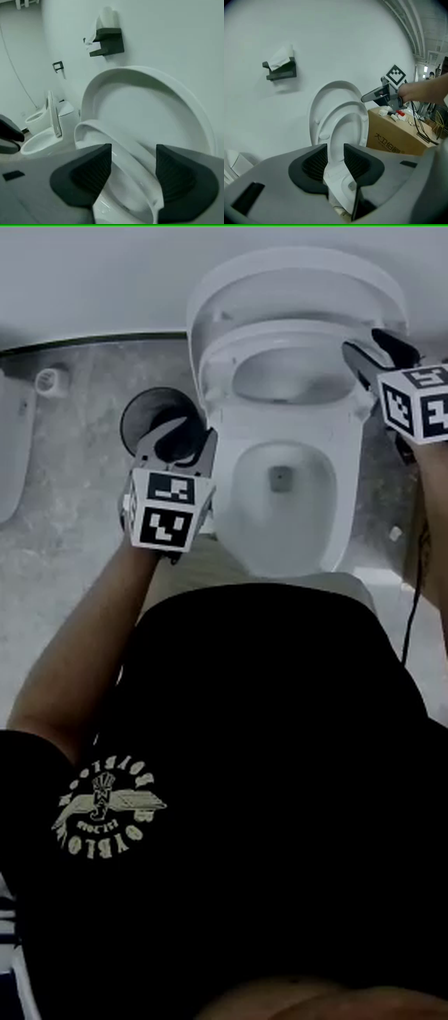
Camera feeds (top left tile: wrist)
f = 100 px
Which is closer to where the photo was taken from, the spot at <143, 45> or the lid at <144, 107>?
The lid at <144, 107>
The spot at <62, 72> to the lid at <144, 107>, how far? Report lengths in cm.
155 centimeters
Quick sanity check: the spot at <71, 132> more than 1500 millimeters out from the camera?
No
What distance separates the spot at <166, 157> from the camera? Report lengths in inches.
3 inches
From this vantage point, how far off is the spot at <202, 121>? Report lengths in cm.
9 centimeters
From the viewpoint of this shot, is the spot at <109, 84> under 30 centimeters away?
Yes
